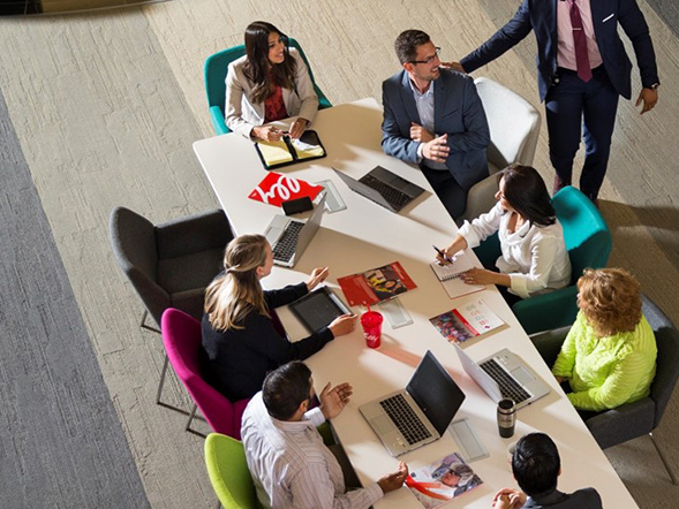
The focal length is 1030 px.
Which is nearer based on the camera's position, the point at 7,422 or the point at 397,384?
the point at 397,384

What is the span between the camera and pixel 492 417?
13.4 feet

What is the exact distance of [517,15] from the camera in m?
5.60

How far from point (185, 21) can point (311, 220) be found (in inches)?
130

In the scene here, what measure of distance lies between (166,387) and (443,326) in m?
1.69

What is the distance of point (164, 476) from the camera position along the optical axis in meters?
5.04

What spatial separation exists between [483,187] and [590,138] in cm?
97

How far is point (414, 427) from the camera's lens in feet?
13.3

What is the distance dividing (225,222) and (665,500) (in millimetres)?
2559

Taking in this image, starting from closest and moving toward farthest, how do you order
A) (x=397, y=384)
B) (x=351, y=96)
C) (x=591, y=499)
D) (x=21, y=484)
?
(x=591, y=499)
(x=397, y=384)
(x=21, y=484)
(x=351, y=96)

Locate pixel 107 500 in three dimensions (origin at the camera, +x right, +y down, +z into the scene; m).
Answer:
(-1.10, 1.17, 4.98)

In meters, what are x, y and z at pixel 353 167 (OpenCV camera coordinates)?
(0.07, -0.45, 5.31)

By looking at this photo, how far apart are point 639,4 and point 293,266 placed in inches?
159

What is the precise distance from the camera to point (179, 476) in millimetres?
5035

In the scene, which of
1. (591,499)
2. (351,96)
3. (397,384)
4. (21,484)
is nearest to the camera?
(591,499)

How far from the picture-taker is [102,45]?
743 cm

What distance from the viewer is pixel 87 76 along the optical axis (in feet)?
23.6

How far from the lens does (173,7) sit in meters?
7.73

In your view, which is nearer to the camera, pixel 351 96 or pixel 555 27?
pixel 555 27

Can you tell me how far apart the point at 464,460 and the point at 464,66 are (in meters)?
2.60

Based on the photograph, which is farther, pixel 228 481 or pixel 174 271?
pixel 174 271

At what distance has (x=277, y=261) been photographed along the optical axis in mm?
4809

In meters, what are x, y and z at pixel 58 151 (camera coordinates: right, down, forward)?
(-1.80, -0.66, 6.71)
